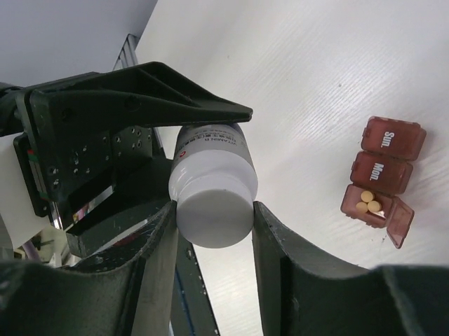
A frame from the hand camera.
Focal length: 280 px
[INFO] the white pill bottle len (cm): 7.3
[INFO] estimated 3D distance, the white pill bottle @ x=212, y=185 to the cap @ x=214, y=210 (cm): 1.3
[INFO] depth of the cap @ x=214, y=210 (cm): 13.0
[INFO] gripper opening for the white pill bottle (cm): 4.8
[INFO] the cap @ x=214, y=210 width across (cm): 3.6
